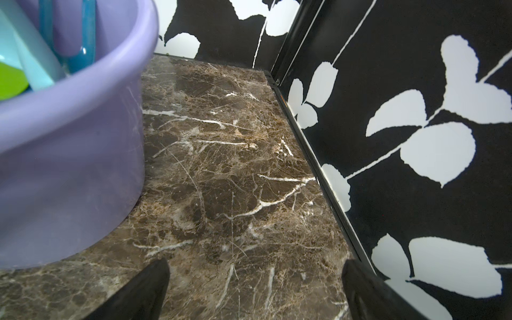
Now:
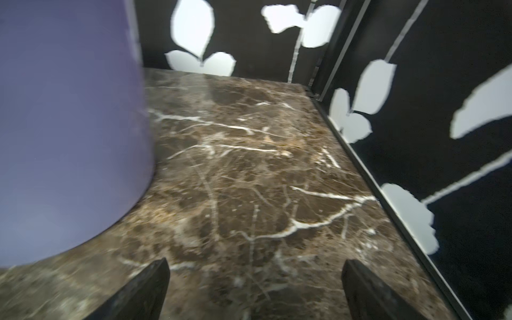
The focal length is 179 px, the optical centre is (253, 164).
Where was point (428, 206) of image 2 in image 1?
[348, 180]
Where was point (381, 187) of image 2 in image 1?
[321, 166]
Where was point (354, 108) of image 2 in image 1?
[306, 99]
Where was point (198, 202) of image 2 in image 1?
[187, 194]
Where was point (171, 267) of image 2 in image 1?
[176, 245]
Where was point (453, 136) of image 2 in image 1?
[366, 135]
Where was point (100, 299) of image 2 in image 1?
[128, 274]
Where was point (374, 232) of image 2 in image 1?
[312, 203]
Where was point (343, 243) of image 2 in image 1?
[292, 213]
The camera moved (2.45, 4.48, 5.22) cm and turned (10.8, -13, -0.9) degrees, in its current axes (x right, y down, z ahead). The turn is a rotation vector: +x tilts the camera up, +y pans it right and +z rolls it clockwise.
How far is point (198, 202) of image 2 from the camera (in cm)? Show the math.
In image 1: (187, 194)
Lens distortion: small
Corrected for the turn = (187, 194) rotated by (-10.8, 13, 0.9) degrees = (228, 227)
Disparity in x = 228 - 198 = 30 px
Pixels from centre = 228 - 253 = -25 px
Depth = (focal length × move right - pixels from centre × move ahead) / disparity = (179 × 2.45 - (-25) × 5.22) / 30 = (438.55 - (-130.5)) / 30 = 569.05 / 30 = 19.0 cm
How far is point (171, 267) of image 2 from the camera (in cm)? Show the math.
In image 1: (176, 245)
Lens distortion: small, but non-square pixels can throw off triangulation
Estimated depth ≈ 14.9 cm
